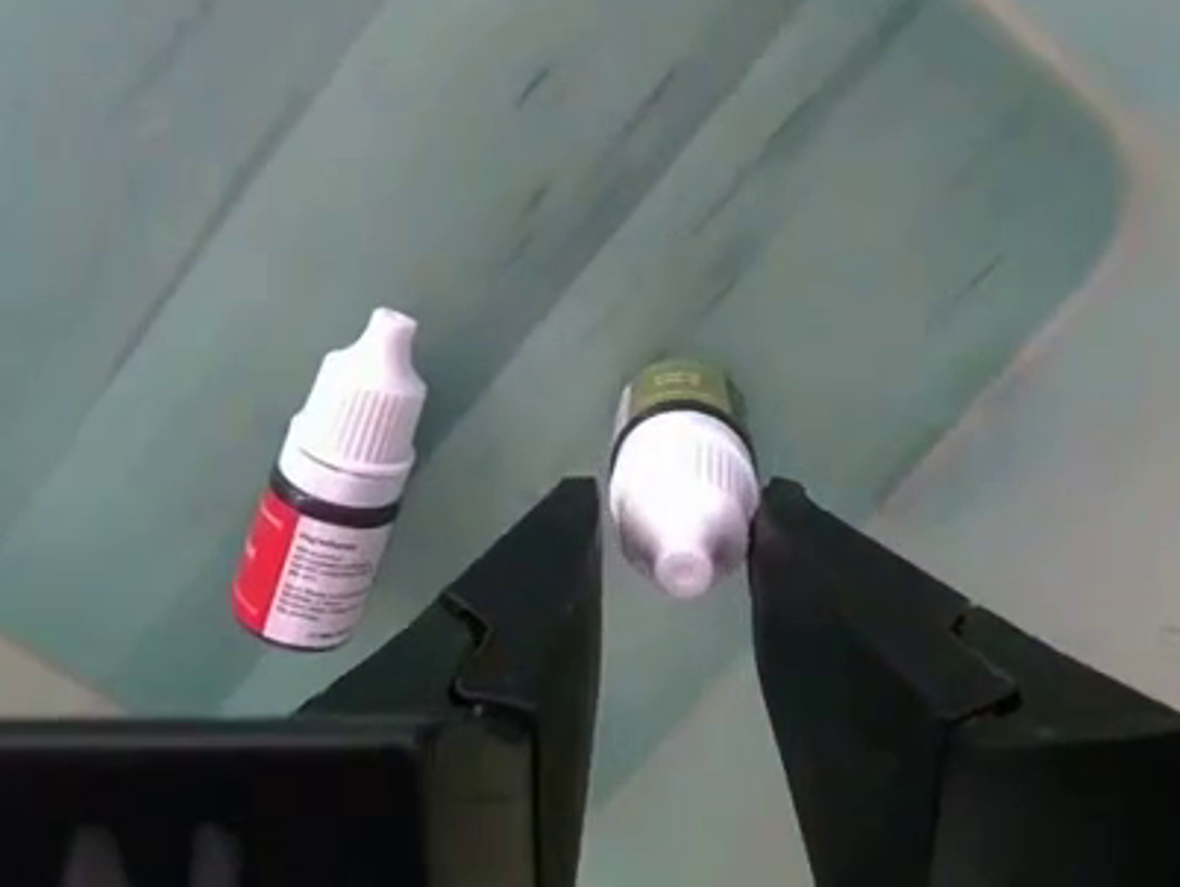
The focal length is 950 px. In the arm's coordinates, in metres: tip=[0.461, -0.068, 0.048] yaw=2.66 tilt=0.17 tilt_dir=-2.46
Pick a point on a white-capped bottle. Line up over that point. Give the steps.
White-capped bottle: at (685, 471)
Going straight down, the gripper lands at: (691, 533)
Gap right in the picture ≈ -0.002 m
Gap up in the picture ≈ 0.009 m
Picture right, in the arm's axes = (cos(yaw), sin(yaw)) = (cos(2.66), sin(2.66)) = (-0.886, 0.463)
Picture up, in the arm's axes = (-sin(yaw), cos(yaw)) = (-0.463, -0.886)
Move = gap right × picture right + gap up × picture up = -0.002 × (-0.886, 0.463) + 0.009 × (-0.463, -0.886) = (-0.002, -0.009) m
Target = tip + move = (0.461, -0.068) + (-0.002, -0.009) = (0.459, -0.077) m
Length of the move = √((-0.002)² + (-0.009)²) = 0.009 m
Lined up before moving (within 0.02 m)? 0.009 < 0.02, so yes
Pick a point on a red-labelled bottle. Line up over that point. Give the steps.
Red-labelled bottle: at (344, 462)
Going straight down, the gripper lands at: (691, 533)
Gap right in the picture ≈ -0.043 m
Gap up in the picture ≈ 0.005 m
Picture right, in the arm's axes = (cos(yaw), sin(yaw)) = (cos(2.66), sin(2.66)) = (-0.886, 0.463)
Picture up, in the arm's axes = (-sin(yaw), cos(yaw)) = (-0.463, -0.886)
Move = gap right × picture right + gap up × picture up = -0.043 × (-0.886, 0.463) + 0.005 × (-0.463, -0.886) = (0.036, -0.024) m
Target = tip + move = (0.461, -0.068) + (0.036, -0.024) = (0.497, -0.092) m
Length of the move = √(0.036² + (-0.024)²) = 0.043 m
Lined up before moving (within 0.02 m)? 0.043 ≥ 0.02, so no
